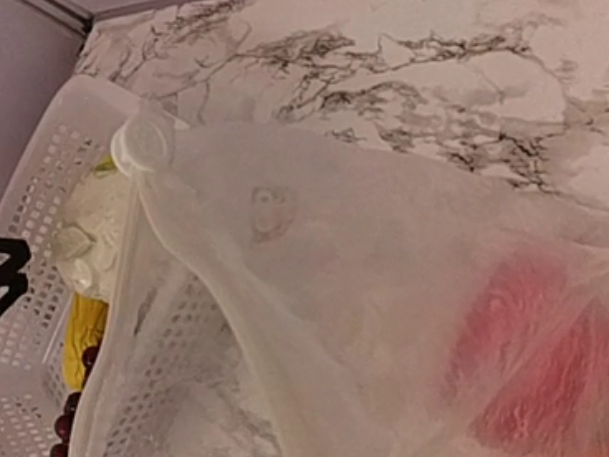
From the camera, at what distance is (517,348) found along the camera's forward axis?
254mm

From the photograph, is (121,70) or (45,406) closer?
(45,406)

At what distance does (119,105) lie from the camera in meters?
0.410

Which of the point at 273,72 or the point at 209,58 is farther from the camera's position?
the point at 209,58

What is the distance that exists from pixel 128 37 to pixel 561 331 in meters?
0.583

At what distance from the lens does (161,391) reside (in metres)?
0.404

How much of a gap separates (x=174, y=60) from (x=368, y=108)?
0.255 m

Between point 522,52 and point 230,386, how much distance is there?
31.6 cm

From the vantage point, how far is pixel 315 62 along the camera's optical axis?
0.456 metres

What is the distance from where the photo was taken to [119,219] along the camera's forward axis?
41.0cm

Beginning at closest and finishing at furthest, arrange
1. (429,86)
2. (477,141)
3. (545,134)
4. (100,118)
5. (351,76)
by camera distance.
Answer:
(545,134) → (477,141) → (429,86) → (351,76) → (100,118)

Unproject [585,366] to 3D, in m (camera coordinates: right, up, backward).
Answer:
(0.136, -0.065, -0.248)

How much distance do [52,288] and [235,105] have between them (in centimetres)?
26.1

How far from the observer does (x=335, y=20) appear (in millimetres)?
457

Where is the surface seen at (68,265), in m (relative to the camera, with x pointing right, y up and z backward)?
(-0.181, -0.026, -0.413)

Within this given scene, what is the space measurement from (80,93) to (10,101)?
337mm

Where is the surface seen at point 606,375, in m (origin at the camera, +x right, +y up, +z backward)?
(0.149, -0.070, -0.247)

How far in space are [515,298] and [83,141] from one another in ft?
1.333

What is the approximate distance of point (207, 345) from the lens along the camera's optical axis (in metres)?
0.411

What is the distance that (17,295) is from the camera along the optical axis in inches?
16.49

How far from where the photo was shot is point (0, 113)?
0.704 metres

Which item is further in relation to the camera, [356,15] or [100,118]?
[100,118]

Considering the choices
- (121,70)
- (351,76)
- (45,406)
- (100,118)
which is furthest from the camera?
(121,70)
